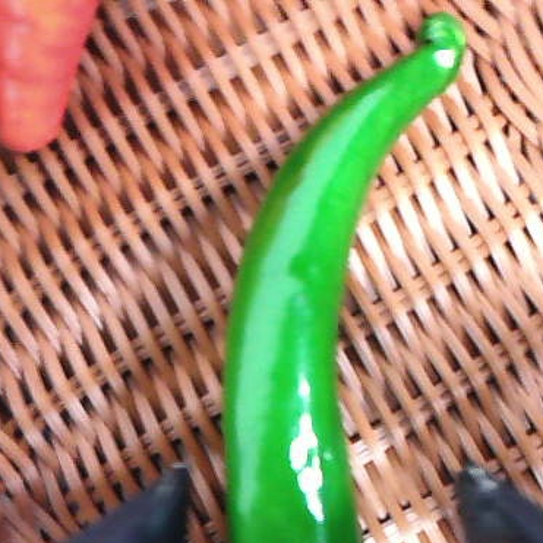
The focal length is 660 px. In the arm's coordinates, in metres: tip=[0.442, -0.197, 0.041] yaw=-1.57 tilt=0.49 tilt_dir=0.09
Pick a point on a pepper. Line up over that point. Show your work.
Pepper: pixel (293, 441)
Where the gripper would land: (325, 486)
Gap right in the image ≈ -0.005 m
Gap up in the image ≈ 0.009 m
Image right, in the arm's axes = (cos(yaw), sin(yaw)) = (cos(-1.57), sin(-1.57)) = (0.001, -1.000)
Image up, in the arm's axes = (-sin(yaw), cos(yaw)) = (1.000, 0.001)
Move = gap right × image right + gap up × image up = -0.005 × (0.001, -1.000) + 0.009 × (1.000, 0.001) = (0.009, 0.005) m
New position = tip + move = (0.442, -0.197) + (0.009, 0.005) = (0.451, -0.192) m
Length of the move = √(0.009² + 0.005²) = 0.010 m
Lined up already (within 0.02 m)? 0.010 < 0.02, so yes
